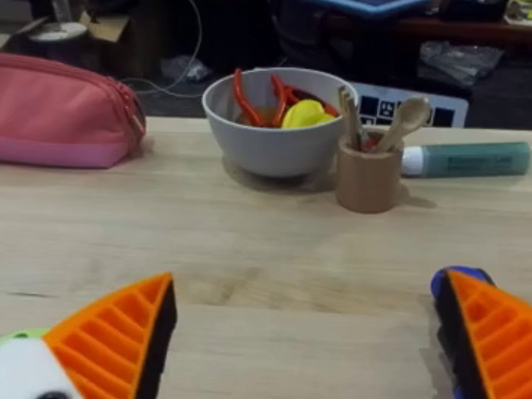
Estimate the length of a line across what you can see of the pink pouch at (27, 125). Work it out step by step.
Actual size ~ 10.4 cm
Opposite edges: (24, 162), (35, 59)
Size in pixels = sqrt((35 - 24)**2 + (162 - 59)**2) = 104 px
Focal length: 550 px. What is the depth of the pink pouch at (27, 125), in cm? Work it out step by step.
Depth = focal length * actual size / size in pixels = 550 * 10.4 / 104 = 55.0 cm
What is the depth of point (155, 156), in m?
0.59
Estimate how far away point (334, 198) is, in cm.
52.1
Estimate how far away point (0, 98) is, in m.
0.56
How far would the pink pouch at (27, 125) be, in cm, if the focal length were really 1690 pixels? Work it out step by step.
Depth = focal length * actual size / size in pixels = 1690 * 10.4 / 104 = 169.0 cm
